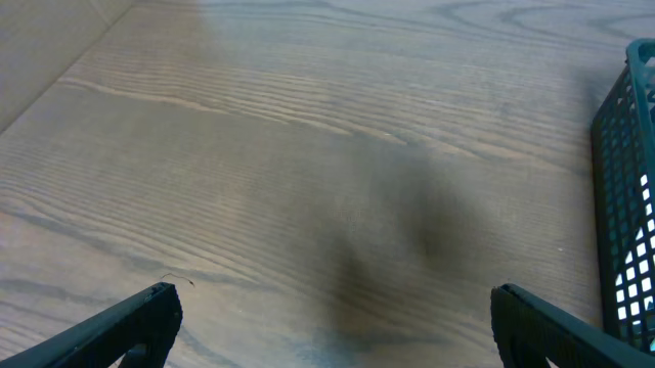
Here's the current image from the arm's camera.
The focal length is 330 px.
<question>so is the dark basket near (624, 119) left of the tool tip or what</question>
<answer>Nope.</answer>
<question>Determine if the end effector, advanced 15 centimetres along its pointing direction, would still be short of the dark basket.</question>
<answer>Yep.</answer>
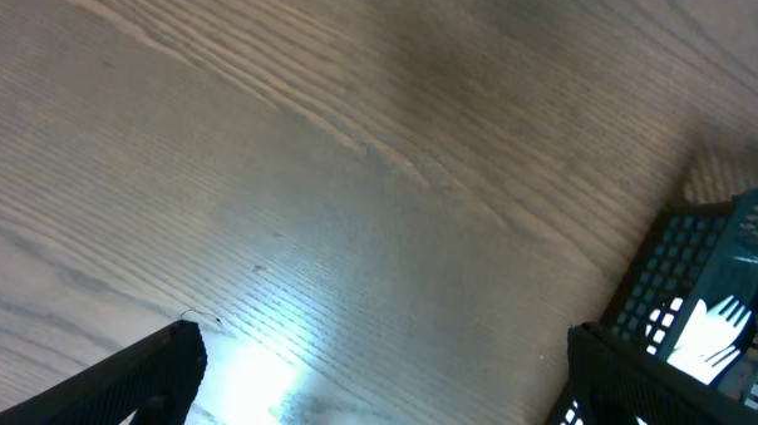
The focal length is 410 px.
<question>so is the dark basket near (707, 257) left of the tool tip or what</question>
<answer>Nope.</answer>
<question>Determine if the end effector, advanced 9 centimetres along its pointing direction, would still be short of the dark basket.</question>
<answer>Yep.</answer>
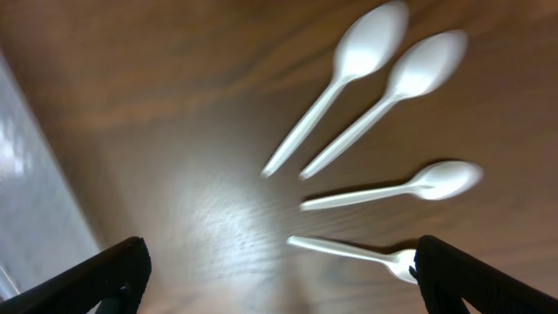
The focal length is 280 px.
<question>so is the white spoon near (425, 66) left of the tool tip or what</question>
<answer>Nope.</answer>
<question>Determine if the end effector, advanced 8 centimetres along its pointing direction, would still be short of the pale utensil near (446, 178).</question>
<answer>Yep.</answer>
